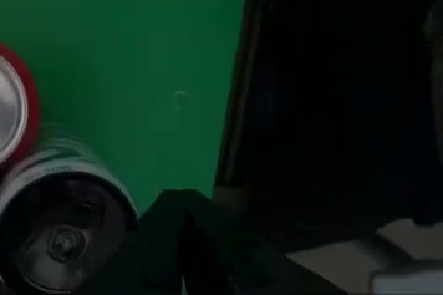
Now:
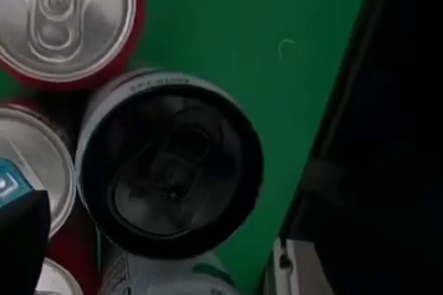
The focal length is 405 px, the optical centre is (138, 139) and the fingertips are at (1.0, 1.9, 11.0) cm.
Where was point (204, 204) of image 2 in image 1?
[93, 260]
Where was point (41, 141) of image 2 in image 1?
out of view
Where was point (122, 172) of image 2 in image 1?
[28, 245]
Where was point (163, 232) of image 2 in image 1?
[63, 286]
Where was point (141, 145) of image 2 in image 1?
[40, 222]
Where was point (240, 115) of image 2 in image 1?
[117, 188]
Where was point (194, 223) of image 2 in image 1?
[86, 275]
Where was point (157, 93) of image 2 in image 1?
[47, 181]
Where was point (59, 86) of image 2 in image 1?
out of view
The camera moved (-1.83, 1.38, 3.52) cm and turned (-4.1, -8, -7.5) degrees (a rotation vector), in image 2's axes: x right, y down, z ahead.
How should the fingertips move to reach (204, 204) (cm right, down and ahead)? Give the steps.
Match in image 1: (93, 260)
Lens distortion: small
With the camera's turn undone = (93, 260) rotated by (4.1, 8, 7.5) degrees = (137, 225)
Shift in x = 137 - 204 = -67 px
Pixels from centre = 137 - 138 = -1 px
Depth = (focal length * move right - pixels from centre * move ahead) / shift = (405 * (-1.83) - (-1) * 3.52) / (-67) = (-741.15 - (-3.52)) / (-67) = -737.63 / (-67) = 11.0 cm
Right of the camera = (x - centre x) * depth / focal length = (204 - 138) * 11.0 / 405 = 1.8 cm
Down from the camera = (y - centre y) * depth / focal length = (204 - 139) * 11.0 / 405 = 1.8 cm
From the fingertips = (right, down, depth) - fingertips = (1.8, 1.8, 11.0) - (1.0, 1.9, 11.0) = (0.8, -0.1, 0.0) cm
Between the fingers? yes
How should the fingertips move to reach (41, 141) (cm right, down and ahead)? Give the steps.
Match in image 1: out of view, so can't triangulate
Estimated depth ~ 13.2 cm
Right of the camera = (x - centre x) * depth / focal length = (41 - 138) * 13.2 / 405 = -3.2 cm
Down from the camera = (y - centre y) * depth / focal length = (141 - 139) * 13.2 / 405 = 0.1 cm
From the fingertips = (right, down, depth) - fingertips = (-3.2, 0.1, 13.2) - (1.0, 1.9, 11.0) = (-4.2, -1.8, 2.2) cm
Between the fingers? no
